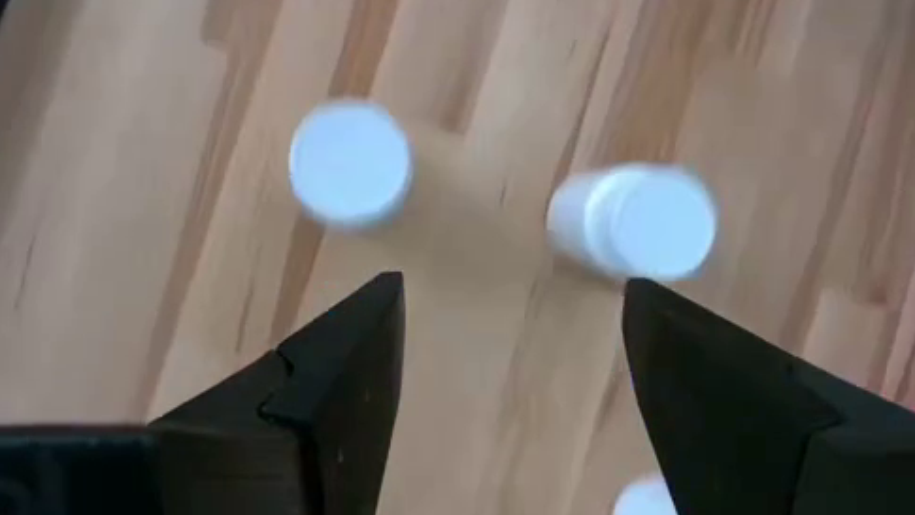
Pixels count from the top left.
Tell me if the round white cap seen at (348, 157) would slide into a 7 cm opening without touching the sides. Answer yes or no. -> Yes
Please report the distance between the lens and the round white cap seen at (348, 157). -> About 18.1 cm
